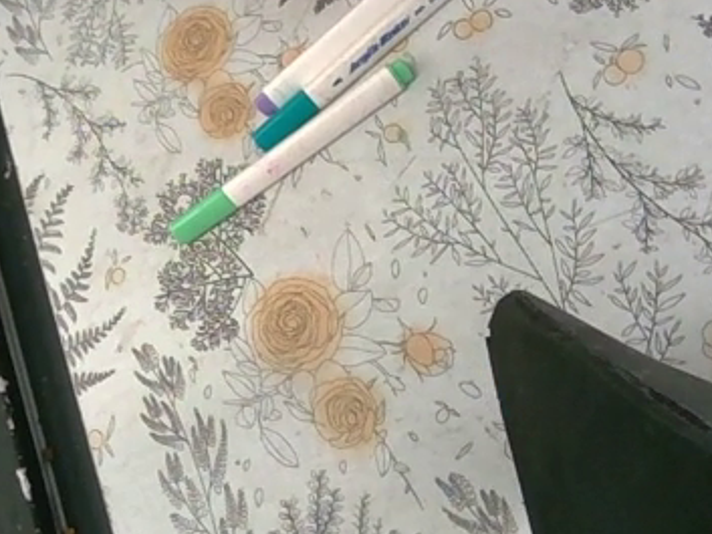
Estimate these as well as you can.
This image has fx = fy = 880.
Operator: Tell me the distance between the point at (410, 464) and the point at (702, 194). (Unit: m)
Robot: The distance is about 0.14 meters.
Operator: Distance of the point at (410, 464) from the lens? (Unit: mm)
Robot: The depth is 333 millimeters.
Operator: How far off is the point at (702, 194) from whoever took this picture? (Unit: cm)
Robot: It's roughly 32 centimeters from the lens.
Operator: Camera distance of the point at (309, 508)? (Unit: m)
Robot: Its depth is about 0.34 meters.
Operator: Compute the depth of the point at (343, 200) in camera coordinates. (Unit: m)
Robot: The depth is 0.36 meters.
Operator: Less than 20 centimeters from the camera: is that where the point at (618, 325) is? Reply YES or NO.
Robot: NO
